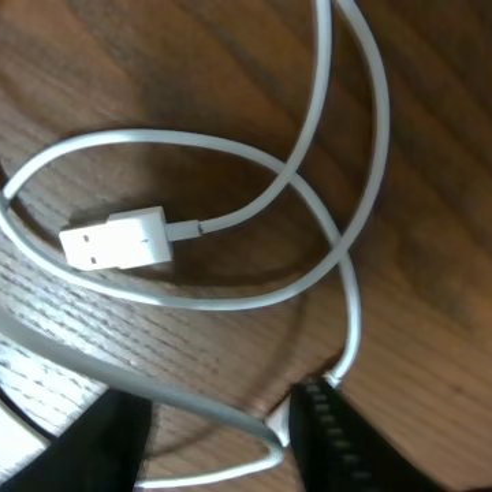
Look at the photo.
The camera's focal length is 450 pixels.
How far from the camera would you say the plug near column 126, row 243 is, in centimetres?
11.2
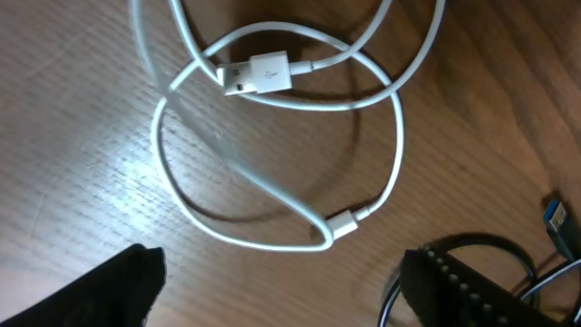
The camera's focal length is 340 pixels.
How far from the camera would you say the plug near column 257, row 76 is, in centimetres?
12.6
